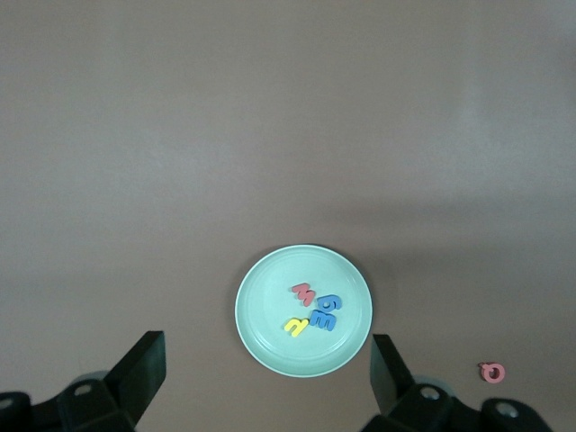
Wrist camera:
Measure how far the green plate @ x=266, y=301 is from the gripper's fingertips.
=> ~36.8 cm
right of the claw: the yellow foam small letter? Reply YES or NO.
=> YES
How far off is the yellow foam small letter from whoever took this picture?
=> ~52.5 cm
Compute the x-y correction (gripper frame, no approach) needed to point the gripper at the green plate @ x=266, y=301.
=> left: 2.6 cm, then down: 9.3 cm
